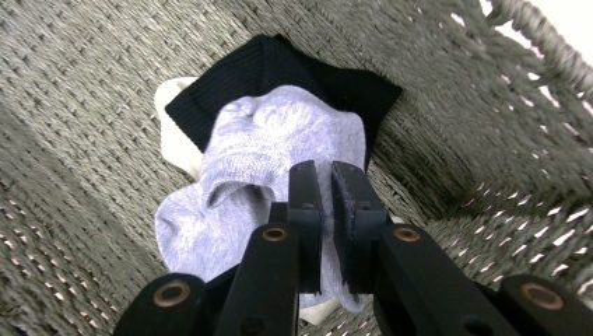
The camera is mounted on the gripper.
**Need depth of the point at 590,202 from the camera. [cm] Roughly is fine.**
11

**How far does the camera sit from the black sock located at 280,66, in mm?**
180

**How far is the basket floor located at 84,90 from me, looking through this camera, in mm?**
219

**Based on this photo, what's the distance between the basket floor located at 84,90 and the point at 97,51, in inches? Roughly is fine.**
1

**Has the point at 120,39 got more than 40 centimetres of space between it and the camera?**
no

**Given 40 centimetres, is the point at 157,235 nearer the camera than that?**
yes

